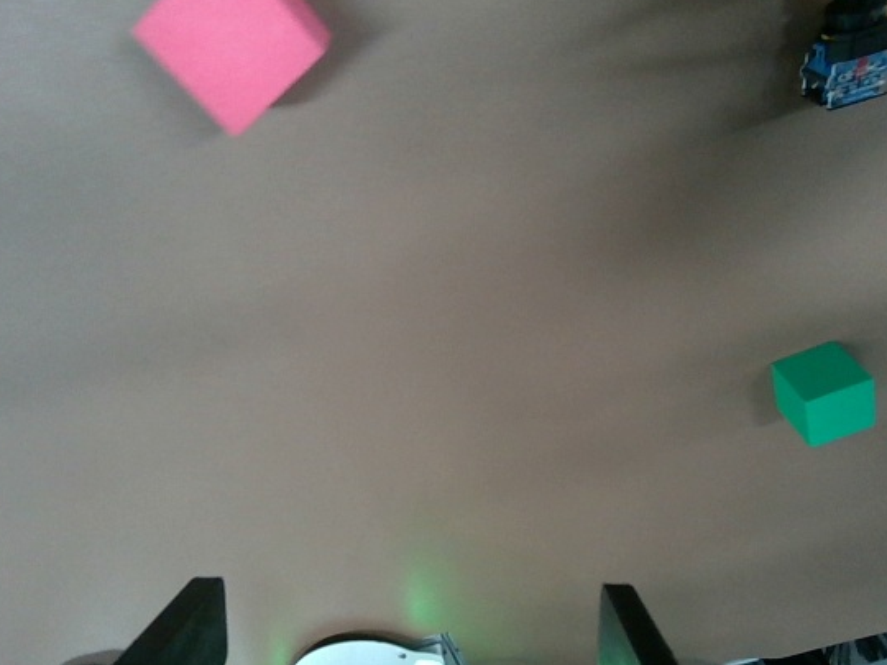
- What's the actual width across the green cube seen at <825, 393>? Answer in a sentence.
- In reality, the green cube seen at <825, 393> is 0.067 m wide.
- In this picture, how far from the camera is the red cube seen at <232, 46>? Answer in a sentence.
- The image puts the red cube seen at <232, 46> at a depth of 0.283 m.
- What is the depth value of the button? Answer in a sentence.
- The button is at a depth of 0.340 m.
